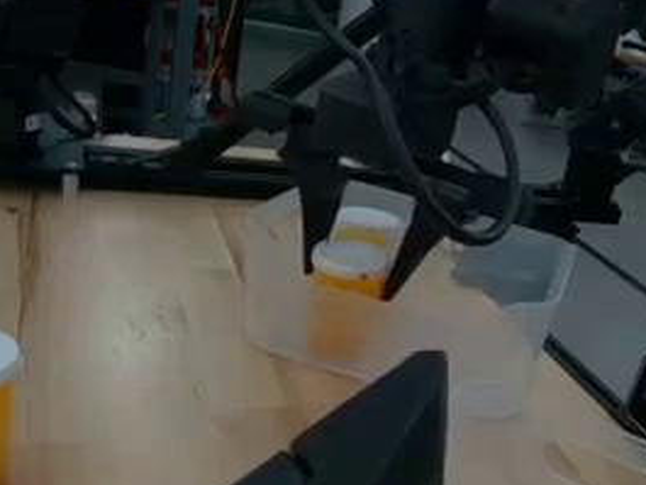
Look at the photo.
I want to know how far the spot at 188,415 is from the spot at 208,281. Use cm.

16.9 cm

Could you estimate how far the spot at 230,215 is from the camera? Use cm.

72.8 cm

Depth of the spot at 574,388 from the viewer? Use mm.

511 mm

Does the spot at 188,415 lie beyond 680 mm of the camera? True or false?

False

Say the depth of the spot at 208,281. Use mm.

592 mm

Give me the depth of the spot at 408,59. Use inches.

17.3 in

